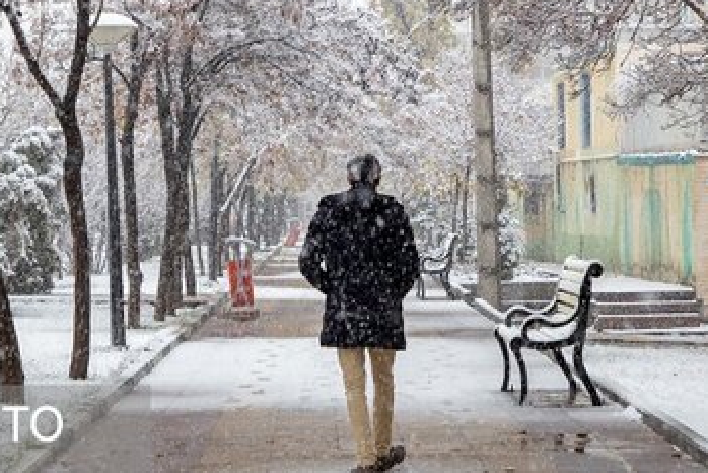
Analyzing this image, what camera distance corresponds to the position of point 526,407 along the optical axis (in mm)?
13583

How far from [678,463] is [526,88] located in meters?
49.6

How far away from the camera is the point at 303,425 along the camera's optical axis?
12.4 meters

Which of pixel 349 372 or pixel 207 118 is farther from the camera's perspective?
pixel 207 118

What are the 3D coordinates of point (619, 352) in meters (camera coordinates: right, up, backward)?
(3.25, -1.41, -18.46)

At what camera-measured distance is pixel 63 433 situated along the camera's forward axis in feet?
36.9

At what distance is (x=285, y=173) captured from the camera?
5544 cm

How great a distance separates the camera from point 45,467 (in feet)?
33.8

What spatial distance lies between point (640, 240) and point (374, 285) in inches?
1067

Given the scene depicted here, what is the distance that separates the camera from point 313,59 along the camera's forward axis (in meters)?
29.0

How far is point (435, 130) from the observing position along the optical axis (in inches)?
1870

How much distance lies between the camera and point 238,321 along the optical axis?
26.0m

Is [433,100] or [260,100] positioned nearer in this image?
[260,100]

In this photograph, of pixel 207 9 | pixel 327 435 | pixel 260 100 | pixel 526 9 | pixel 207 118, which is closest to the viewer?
pixel 327 435

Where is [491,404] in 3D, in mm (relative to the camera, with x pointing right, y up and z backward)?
(1257, -1533, -13745)

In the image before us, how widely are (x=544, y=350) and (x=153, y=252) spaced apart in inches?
2370

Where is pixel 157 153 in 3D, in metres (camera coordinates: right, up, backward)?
(-6.65, 2.81, -50.66)

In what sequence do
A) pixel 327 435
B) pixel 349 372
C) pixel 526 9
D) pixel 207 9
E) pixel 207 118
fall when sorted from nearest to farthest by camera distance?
pixel 349 372 < pixel 327 435 < pixel 526 9 < pixel 207 9 < pixel 207 118

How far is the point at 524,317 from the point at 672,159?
18.3 metres

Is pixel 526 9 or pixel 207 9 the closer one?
pixel 526 9

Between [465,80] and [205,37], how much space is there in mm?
29558

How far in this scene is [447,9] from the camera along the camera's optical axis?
75.8 feet

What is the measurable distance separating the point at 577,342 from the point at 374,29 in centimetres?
1569
